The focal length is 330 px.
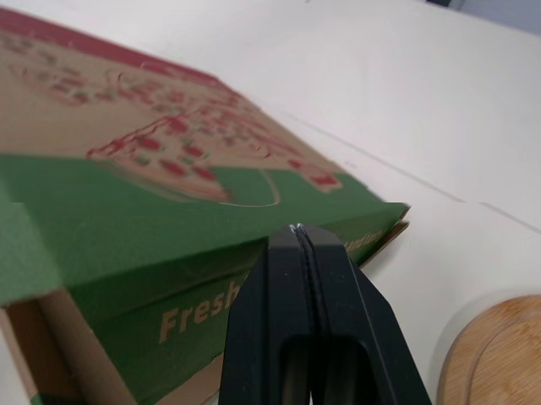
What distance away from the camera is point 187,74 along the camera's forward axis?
28.2 cm

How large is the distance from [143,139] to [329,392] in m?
0.120

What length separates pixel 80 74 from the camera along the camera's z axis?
0.167m

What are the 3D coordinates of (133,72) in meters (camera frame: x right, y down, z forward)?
(-0.088, -0.083, 0.208)

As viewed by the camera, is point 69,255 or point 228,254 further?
point 228,254

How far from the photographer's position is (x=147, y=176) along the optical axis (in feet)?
0.374

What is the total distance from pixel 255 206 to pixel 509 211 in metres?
0.251

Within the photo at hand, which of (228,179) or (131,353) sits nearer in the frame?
(131,353)

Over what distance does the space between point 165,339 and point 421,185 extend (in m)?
0.257

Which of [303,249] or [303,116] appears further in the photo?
[303,116]

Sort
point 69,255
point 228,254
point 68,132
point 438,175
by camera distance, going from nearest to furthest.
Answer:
point 69,255 < point 228,254 < point 68,132 < point 438,175

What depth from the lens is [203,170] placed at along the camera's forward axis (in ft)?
0.458

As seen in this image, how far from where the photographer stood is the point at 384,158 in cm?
30.5

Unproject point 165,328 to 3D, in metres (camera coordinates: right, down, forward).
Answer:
(-0.029, 0.034, 0.090)

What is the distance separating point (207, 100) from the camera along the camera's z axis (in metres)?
0.238

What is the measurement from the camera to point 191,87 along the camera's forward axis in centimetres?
25.2

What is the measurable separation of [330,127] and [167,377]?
0.276 metres

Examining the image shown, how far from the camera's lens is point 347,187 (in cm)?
20.2

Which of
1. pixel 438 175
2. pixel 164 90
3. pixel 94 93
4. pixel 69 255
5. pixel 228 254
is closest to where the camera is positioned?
pixel 69 255

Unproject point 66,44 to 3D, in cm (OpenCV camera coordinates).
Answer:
(-12.2, -9.5, 19.4)

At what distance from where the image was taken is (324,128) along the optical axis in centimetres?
32.8

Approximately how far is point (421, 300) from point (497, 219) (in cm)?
10.9

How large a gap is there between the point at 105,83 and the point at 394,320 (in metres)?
0.177
